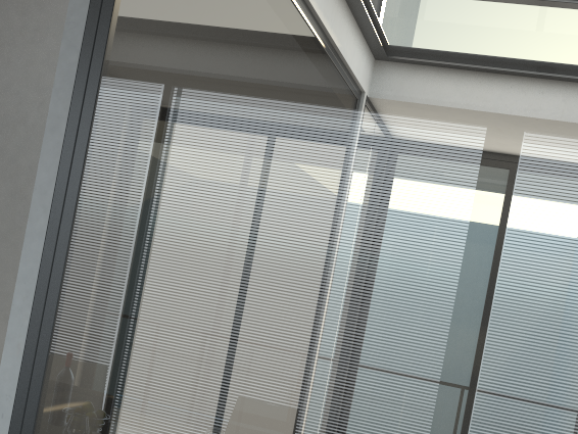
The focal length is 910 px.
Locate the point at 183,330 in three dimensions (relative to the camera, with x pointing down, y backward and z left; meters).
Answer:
(0.24, -1.88, 0.22)

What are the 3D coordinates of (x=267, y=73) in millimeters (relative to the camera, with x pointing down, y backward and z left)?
(-299, -1905, 47)

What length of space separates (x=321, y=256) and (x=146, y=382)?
46 centimetres

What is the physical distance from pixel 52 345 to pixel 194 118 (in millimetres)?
582

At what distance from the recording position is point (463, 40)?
182 centimetres

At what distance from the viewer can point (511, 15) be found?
71.0 inches

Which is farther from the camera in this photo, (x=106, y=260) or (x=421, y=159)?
(x=106, y=260)

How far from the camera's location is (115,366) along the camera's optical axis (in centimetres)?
191

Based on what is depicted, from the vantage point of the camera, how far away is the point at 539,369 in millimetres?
1713

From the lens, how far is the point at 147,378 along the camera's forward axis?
1889 mm

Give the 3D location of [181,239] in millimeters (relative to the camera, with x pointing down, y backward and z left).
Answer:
(48, -1908, 228)

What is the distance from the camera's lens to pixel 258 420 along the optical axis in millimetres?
1825

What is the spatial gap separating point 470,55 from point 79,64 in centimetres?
84

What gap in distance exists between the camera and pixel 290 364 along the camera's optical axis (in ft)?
5.98

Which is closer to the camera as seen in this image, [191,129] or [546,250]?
[546,250]

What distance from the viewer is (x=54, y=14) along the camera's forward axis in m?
7.19

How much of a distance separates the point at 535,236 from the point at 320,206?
16.6 inches

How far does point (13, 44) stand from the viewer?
7.25 meters

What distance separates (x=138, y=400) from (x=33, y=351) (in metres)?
0.27

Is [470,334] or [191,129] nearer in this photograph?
[470,334]

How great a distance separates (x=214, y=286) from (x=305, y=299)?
0.20 m
